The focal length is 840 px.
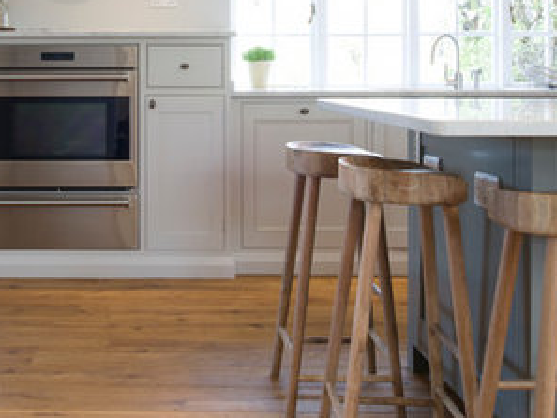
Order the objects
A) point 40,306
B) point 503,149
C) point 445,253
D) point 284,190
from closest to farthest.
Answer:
point 503,149 < point 445,253 < point 40,306 < point 284,190

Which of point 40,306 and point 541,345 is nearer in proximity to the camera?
point 541,345

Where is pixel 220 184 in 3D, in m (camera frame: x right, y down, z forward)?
(-0.28, -0.12, 4.05)

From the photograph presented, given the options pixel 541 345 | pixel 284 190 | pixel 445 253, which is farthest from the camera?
pixel 284 190

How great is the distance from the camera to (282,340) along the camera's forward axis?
104 inches

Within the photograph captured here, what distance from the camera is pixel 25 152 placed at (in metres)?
3.92

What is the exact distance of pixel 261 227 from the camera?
13.6 feet

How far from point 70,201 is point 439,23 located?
7.98ft

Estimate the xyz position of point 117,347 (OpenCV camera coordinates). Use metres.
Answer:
(-0.56, 0.48, 2.90)

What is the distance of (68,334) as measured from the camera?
3.04 meters

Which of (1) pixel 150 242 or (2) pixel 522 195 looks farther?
(1) pixel 150 242

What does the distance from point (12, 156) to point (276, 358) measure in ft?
6.38

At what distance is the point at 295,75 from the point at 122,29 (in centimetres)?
105

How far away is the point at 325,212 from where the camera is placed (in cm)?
420

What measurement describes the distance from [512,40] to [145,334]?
305 centimetres

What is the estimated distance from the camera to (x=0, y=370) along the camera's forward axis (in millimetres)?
2618

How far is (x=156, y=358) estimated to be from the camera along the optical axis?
2.79 meters

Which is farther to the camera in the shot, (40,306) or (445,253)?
(40,306)

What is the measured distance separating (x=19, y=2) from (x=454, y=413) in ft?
11.5

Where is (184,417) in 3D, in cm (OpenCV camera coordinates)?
(-26, 56, 229)

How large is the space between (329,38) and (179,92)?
1.30 meters

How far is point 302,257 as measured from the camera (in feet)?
7.83

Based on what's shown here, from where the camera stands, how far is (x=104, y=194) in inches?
156
